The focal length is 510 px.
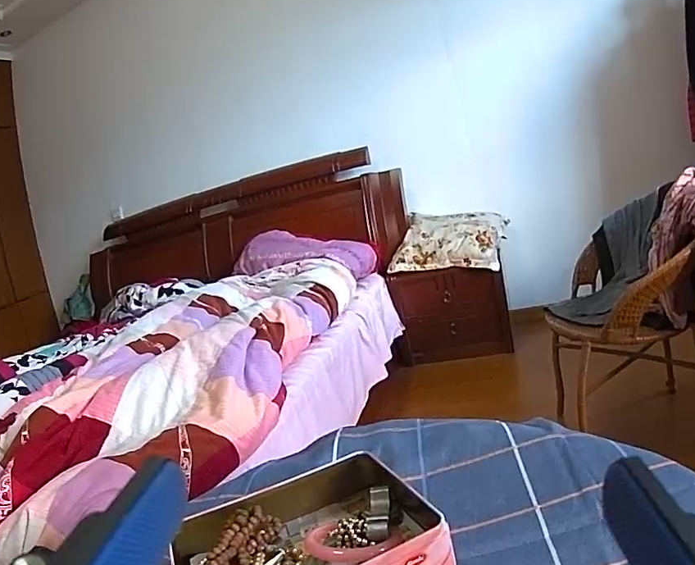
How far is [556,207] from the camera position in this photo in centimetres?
239.5

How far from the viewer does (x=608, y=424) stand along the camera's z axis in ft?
4.623

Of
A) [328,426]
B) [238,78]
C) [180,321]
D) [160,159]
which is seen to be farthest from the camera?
[160,159]

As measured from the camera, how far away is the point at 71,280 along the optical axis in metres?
3.312

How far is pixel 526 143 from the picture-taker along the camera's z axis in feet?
7.781

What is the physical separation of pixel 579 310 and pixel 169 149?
253.3cm

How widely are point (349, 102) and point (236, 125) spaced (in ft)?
2.214

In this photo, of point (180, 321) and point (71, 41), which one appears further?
point (71, 41)

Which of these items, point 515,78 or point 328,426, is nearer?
point 328,426

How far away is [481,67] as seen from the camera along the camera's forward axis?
2.356 meters

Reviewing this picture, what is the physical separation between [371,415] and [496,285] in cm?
79.9

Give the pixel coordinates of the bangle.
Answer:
(335, 546)

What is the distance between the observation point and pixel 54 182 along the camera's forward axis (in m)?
3.204

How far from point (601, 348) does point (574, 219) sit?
122.5 centimetres

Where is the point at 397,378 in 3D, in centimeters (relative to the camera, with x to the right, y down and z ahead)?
(22.6, 44.1, 228.0)

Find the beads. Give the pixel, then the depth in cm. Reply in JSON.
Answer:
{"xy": [245, 542], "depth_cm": 36.0}

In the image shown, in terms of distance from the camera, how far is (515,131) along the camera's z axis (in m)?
2.375

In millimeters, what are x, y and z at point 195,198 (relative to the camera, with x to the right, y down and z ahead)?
(-890, -498, 2822)

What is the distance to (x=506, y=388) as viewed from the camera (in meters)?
1.911
